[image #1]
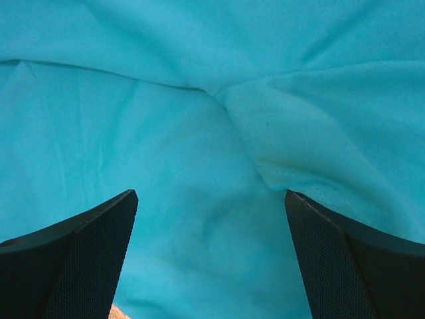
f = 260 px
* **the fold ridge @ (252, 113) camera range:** 16 centimeters
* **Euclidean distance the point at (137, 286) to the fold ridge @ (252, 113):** 18 centimeters
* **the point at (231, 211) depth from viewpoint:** 19 centimeters
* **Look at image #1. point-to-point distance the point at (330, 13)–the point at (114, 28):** 16 centimeters
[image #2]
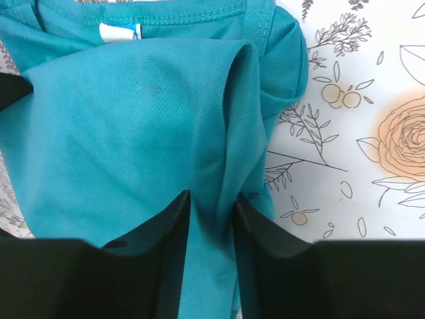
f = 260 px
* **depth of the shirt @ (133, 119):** 14 centimeters
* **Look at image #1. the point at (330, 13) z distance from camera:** 14 centimeters
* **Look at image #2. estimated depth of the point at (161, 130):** 14 centimeters
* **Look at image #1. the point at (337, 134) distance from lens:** 14 centimeters
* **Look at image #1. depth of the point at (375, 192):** 14 centimeters
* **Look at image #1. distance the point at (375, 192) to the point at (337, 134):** 4 centimeters
